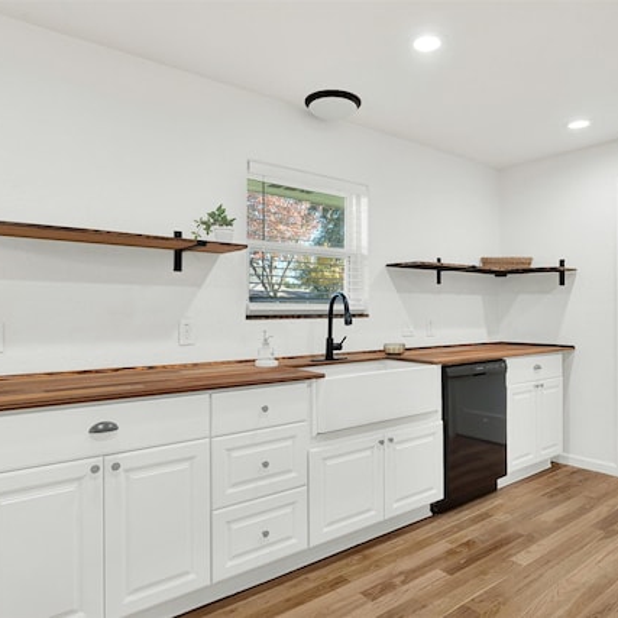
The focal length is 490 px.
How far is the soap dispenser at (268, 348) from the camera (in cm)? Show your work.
Edges: (267, 331), (258, 366)
Actual size ≈ 21.1 cm
Apparent size = √((267 - 258)² + (366 - 331)²) = 36 px
Depth = focal length · actual size / apparent size = 490 · 21.1 / 36 = 287.2 cm
